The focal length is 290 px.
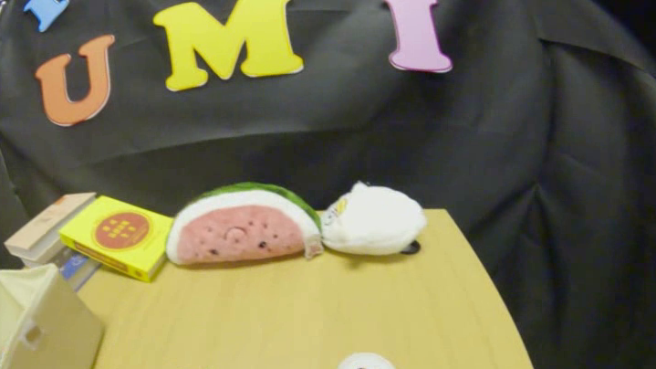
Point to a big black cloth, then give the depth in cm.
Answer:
(516, 141), 76.2 cm

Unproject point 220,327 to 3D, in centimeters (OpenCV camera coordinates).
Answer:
(-16.0, 24.1, 37.0)

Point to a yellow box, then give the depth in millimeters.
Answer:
[120, 237], 503 millimeters

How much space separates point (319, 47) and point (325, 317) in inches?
27.16

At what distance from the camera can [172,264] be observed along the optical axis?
53.0 centimetres

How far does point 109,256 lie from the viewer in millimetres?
450

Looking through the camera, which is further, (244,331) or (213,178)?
(213,178)

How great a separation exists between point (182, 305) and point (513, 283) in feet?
3.35

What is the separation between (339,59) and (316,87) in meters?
0.11

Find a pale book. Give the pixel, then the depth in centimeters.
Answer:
(47, 227), 46.7 centimeters

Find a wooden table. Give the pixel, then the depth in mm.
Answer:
(288, 322), 384 mm

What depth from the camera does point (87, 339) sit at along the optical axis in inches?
10.80

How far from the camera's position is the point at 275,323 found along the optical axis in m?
0.38

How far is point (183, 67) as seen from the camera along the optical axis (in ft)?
2.19

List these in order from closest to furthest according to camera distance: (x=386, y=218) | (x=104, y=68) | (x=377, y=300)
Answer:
(x=377, y=300) < (x=386, y=218) < (x=104, y=68)

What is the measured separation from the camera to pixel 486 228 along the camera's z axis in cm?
87.6

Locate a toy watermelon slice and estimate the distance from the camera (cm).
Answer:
(243, 227), 49.5 cm

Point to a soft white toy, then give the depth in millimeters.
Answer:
[373,221], 507 millimeters

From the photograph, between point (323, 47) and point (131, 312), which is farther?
point (323, 47)

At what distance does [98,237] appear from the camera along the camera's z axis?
478 mm

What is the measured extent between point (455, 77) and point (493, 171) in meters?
0.34

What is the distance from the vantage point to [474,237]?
0.89 m

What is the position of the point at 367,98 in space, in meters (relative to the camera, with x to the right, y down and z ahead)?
(0.105, -0.260, 0.729)
